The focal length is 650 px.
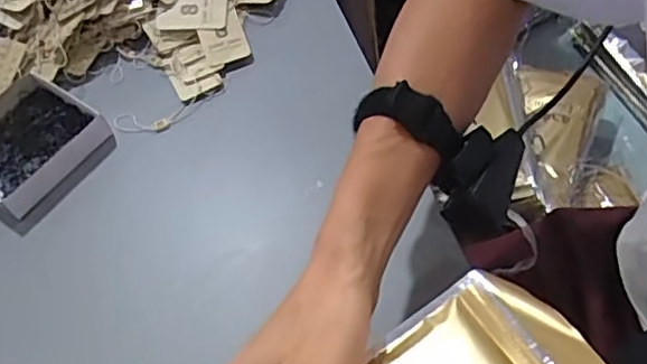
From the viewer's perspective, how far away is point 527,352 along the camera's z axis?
318 mm

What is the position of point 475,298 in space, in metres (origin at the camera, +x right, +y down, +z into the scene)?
(0.079, 0.061, 0.337)

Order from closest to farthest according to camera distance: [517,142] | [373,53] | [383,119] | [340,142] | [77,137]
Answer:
[383,119] → [517,142] → [77,137] → [340,142] → [373,53]

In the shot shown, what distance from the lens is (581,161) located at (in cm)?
116.3

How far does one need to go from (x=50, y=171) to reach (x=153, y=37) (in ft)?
0.520

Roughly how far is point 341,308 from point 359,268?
2.5 cm

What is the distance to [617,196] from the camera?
45.51 inches

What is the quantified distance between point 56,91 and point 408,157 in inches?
14.08

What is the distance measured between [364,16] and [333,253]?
64.8 cm

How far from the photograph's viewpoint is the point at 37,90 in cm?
57.6

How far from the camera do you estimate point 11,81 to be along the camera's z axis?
58.0 cm

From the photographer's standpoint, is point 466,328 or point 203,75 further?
point 203,75

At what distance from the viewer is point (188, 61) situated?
58.4 cm

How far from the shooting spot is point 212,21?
0.589 m

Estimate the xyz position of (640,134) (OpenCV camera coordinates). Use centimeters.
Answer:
(65.2, -9.7, 132.5)

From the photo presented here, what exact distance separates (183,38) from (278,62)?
9.1 cm

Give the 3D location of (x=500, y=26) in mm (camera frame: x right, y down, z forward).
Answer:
(112, -98, 405)

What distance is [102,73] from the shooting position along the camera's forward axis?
1.958 feet

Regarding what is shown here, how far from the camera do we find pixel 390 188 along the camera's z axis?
1.155ft

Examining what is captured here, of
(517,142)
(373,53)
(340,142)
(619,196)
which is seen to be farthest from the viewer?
(619,196)

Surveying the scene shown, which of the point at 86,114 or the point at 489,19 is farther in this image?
the point at 86,114

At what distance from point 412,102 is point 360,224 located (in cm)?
8.0

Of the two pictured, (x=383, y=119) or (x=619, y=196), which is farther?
(x=619, y=196)
